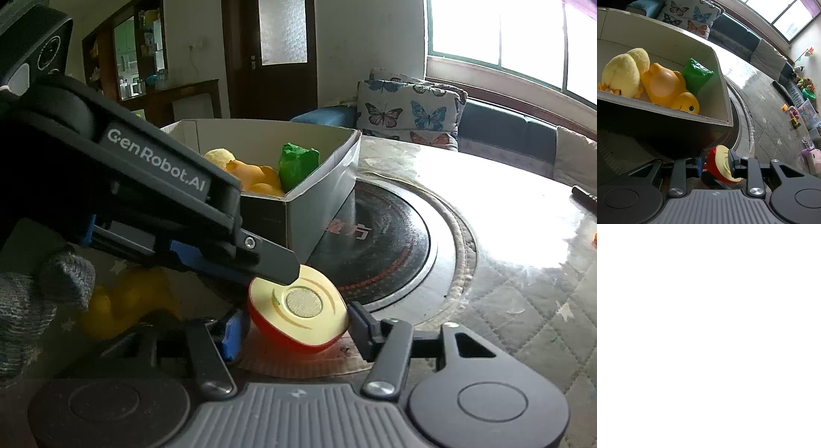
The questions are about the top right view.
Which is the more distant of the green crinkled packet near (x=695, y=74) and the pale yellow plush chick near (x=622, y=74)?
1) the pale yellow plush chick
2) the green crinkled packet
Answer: 2) the green crinkled packet
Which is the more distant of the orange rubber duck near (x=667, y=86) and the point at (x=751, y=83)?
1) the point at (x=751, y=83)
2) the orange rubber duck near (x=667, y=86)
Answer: 1) the point at (x=751, y=83)
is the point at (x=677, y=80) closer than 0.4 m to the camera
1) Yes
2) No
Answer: 1) Yes
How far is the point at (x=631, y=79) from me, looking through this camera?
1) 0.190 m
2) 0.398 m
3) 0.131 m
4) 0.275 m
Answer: 3) 0.131 m
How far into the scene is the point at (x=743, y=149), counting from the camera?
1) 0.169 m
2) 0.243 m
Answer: 2) 0.243 m
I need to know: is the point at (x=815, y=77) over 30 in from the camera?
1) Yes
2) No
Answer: 1) Yes
